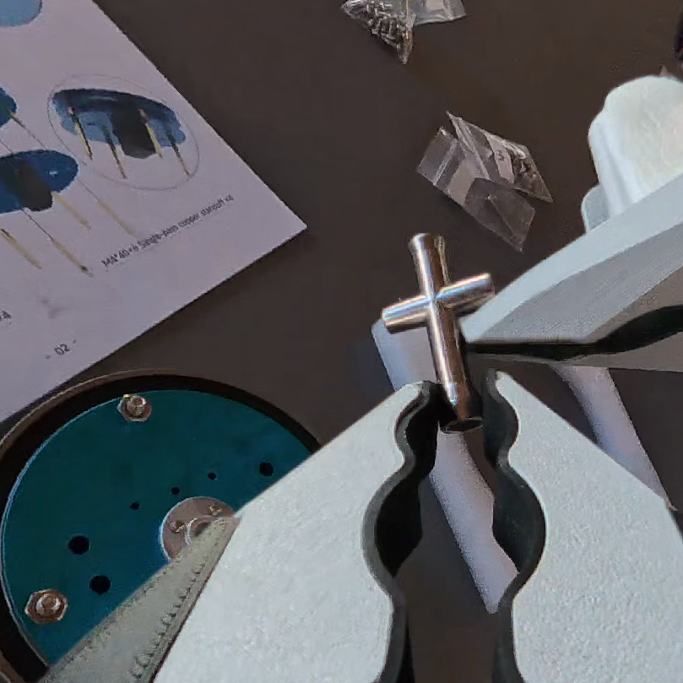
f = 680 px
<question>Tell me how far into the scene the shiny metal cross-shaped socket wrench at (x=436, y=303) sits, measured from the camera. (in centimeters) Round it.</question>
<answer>About 15cm from the camera.</answer>
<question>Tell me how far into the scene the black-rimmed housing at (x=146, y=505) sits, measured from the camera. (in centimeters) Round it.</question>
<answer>About 17cm from the camera.</answer>
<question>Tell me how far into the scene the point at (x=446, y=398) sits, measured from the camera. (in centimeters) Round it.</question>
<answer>About 14cm from the camera.</answer>
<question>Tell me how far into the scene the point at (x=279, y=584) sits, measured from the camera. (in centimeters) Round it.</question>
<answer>About 8cm from the camera.</answer>
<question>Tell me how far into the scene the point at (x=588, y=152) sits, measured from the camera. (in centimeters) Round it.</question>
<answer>About 42cm from the camera.</answer>
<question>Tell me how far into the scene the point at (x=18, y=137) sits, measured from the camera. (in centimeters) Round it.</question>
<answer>About 24cm from the camera.</answer>
